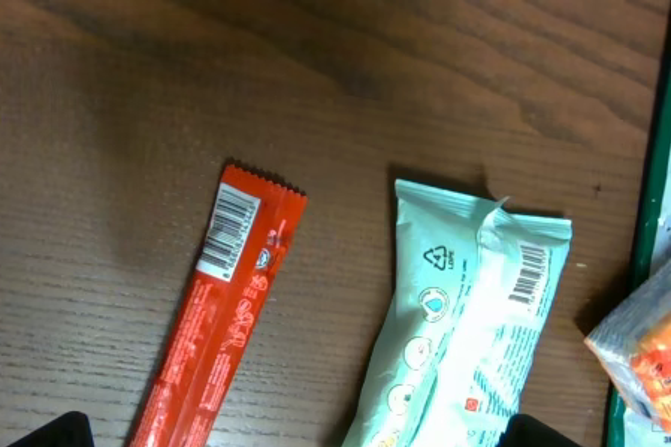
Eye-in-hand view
What is the two-direction offset between the gripper axis and the red stick pack @ (256, 214)?
=> Needs 1.3 centimetres left and 1.1 centimetres up to point at the red stick pack @ (256, 214).
How far apart sideways are the gripper tips and the pale green pack @ (483, 256), and in what direction?
=> Looks like 7.3 centimetres right.
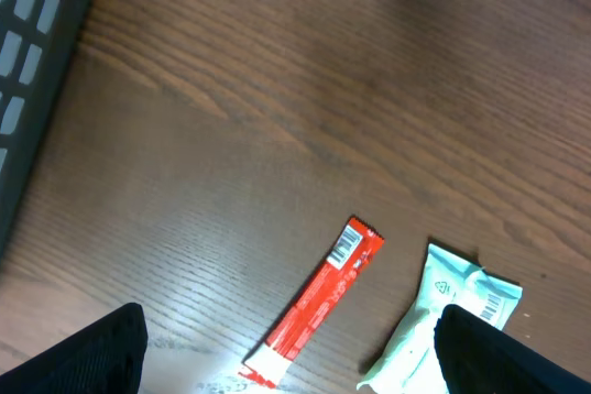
How far apart sideways are the gripper tips and the red snack bag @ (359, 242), and in what direction?
=> Looks like 5.7 centimetres right.
